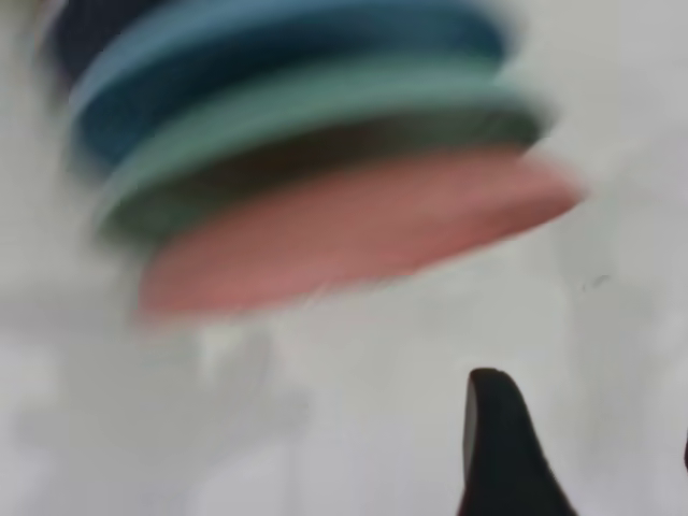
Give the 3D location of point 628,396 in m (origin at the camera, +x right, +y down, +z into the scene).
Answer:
(0.130, 0.061, 0.313)

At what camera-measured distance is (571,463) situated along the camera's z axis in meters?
0.300

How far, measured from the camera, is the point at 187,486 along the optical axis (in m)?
0.267

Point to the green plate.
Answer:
(312, 113)

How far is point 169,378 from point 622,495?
209 millimetres

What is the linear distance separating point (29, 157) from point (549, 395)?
251 millimetres

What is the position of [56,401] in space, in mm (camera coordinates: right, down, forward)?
(-117, 54, 264)

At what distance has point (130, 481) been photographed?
0.866 ft

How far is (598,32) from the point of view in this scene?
14.15 inches

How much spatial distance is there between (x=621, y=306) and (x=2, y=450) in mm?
277

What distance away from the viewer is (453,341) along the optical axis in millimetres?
300

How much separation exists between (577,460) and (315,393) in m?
0.124

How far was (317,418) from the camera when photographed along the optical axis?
11.08 inches

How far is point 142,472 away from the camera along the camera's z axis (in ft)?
0.870

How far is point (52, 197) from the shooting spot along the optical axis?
0.914ft
